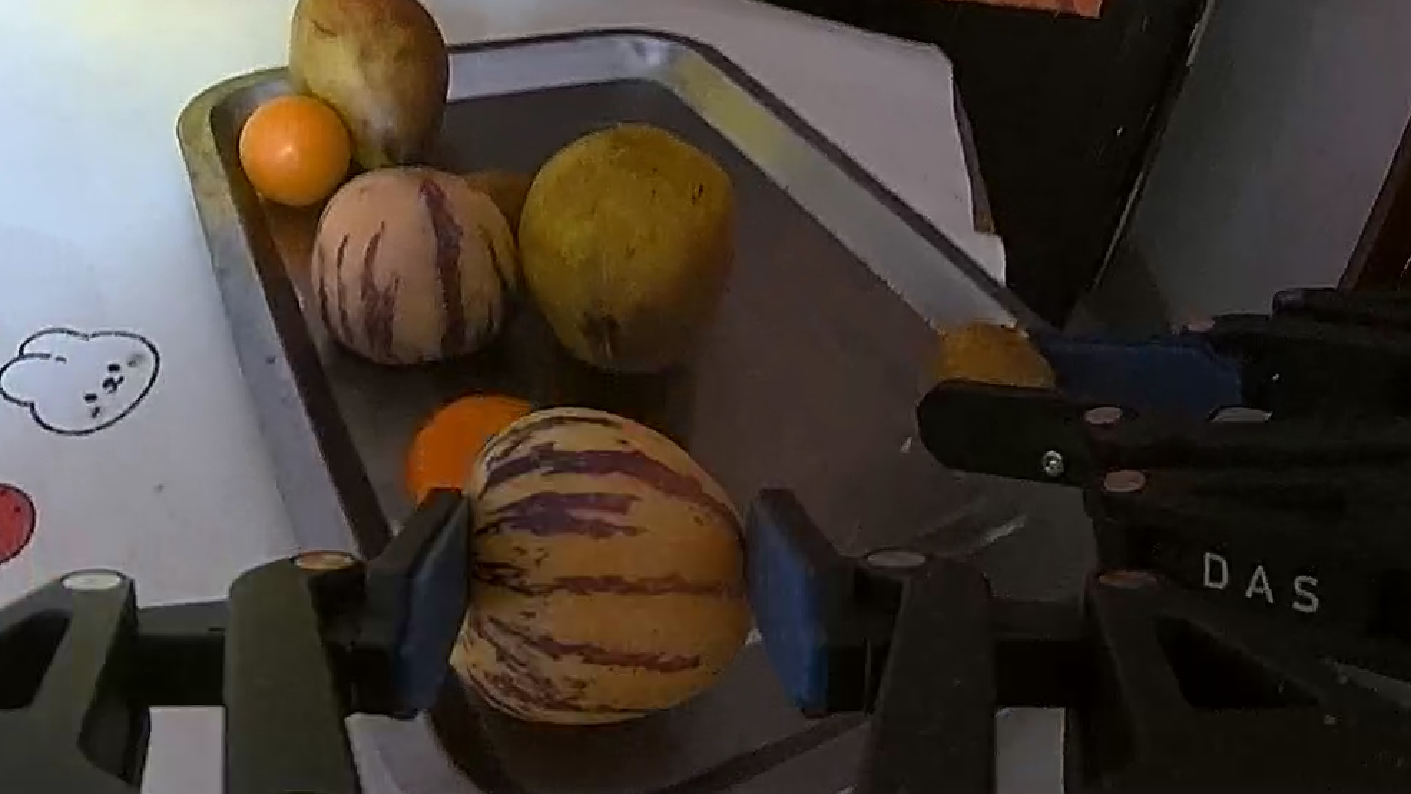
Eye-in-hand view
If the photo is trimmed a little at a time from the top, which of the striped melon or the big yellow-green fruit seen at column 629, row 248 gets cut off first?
The big yellow-green fruit.
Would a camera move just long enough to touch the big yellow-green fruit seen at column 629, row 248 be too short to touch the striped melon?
No.
